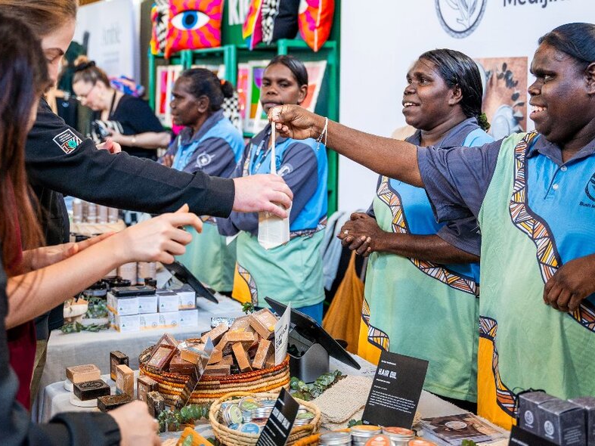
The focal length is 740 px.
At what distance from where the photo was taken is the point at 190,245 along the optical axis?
4.58 metres

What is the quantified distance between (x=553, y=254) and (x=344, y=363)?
2.29ft

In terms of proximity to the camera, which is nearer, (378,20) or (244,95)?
(378,20)

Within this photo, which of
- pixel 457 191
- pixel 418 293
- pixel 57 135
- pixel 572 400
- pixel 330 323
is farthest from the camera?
pixel 330 323

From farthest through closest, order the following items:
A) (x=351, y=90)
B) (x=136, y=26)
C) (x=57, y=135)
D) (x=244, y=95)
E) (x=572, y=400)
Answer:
(x=136, y=26)
(x=244, y=95)
(x=351, y=90)
(x=57, y=135)
(x=572, y=400)

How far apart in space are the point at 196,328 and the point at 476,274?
3.51 feet

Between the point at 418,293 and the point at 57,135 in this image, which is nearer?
the point at 57,135

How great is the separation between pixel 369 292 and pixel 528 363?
87 cm

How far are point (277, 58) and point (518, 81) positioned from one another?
1.18 m

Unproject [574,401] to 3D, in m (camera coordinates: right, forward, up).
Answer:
(0.49, 1.30, -0.31)

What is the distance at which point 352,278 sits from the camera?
387cm

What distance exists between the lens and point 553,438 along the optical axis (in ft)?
4.00

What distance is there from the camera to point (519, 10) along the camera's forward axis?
3.29 m

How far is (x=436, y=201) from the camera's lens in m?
2.25

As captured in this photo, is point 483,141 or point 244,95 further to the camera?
point 244,95

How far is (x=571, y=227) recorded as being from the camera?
6.17 ft

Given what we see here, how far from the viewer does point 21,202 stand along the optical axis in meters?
1.17

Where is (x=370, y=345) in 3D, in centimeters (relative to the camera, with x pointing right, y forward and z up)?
(27, 267, -45)

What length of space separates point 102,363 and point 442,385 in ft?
4.00

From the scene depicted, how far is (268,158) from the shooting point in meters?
3.52

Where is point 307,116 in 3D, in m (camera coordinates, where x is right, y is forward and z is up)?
(0.03, 2.17, 0.32)

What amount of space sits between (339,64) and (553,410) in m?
3.80

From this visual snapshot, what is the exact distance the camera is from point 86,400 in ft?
6.42
